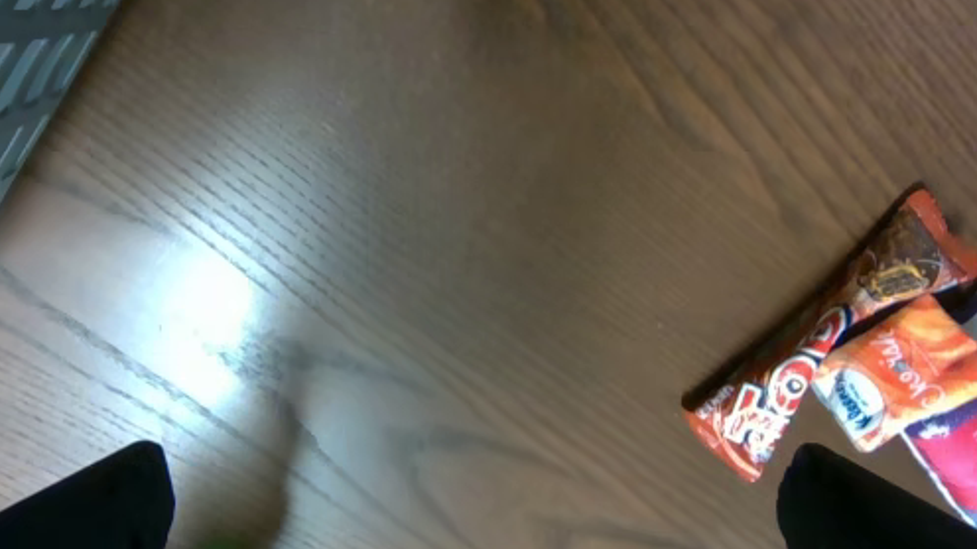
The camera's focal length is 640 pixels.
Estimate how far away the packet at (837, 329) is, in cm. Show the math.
Actual size ≈ 17.0 cm
Opposite edges: (710, 447), (947, 228)
Apparent size = √((947 − 710)² + (447 − 228)²) = 323 px
Depth = focal length × actual size ÷ apparent size = 640 × 17.0 ÷ 323 = 33.7 cm
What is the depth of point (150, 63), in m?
0.278
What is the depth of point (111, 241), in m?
0.299
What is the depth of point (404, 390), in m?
0.340
